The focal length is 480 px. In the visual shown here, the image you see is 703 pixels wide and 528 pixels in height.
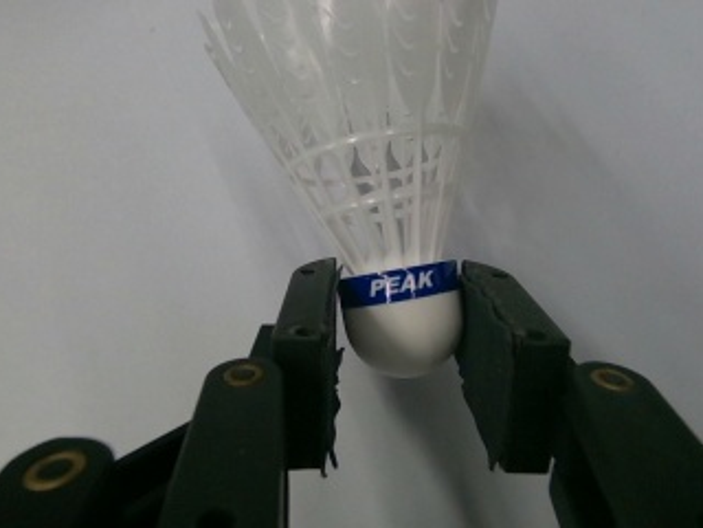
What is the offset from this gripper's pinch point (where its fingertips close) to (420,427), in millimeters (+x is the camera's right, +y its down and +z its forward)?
(8, 33, 4)

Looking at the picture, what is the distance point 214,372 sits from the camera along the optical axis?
7.0 centimetres

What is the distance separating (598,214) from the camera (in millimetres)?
126

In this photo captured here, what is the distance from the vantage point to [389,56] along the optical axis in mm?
79

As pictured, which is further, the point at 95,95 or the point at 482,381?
the point at 95,95

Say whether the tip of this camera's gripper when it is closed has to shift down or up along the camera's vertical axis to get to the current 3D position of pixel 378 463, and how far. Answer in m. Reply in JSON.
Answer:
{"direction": "down", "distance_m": 0.041}

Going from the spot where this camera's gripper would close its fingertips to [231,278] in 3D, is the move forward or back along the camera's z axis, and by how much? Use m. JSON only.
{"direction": "forward", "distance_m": 0.022}

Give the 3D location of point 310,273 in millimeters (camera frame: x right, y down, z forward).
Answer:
(-8, 2, 95)

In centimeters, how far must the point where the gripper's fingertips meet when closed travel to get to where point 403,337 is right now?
2.8

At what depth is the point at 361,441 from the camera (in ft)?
0.383

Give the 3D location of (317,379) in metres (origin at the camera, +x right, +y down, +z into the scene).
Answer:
(-0.005, 0.017, 0.072)

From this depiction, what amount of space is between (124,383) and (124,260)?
0.036 meters

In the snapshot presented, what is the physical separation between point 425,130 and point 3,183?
0.485 ft

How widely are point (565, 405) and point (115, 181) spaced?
5.57 inches

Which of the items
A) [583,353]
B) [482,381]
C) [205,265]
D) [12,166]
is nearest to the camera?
[482,381]

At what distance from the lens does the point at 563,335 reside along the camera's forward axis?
0.234ft

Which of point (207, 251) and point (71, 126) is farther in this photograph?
point (71, 126)

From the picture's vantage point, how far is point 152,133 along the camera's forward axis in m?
0.154

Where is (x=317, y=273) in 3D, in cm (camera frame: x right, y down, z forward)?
(-0.7, 0.2, 9.4)

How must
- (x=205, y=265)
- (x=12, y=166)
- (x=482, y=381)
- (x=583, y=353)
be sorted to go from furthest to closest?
(x=12, y=166) > (x=205, y=265) > (x=583, y=353) > (x=482, y=381)

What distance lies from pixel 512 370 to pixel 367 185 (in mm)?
39

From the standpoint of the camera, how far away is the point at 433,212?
0.086m

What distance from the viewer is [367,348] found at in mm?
87

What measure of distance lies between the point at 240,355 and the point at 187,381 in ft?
0.053

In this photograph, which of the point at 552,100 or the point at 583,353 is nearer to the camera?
the point at 583,353

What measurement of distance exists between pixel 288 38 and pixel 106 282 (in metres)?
0.096

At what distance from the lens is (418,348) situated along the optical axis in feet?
0.279
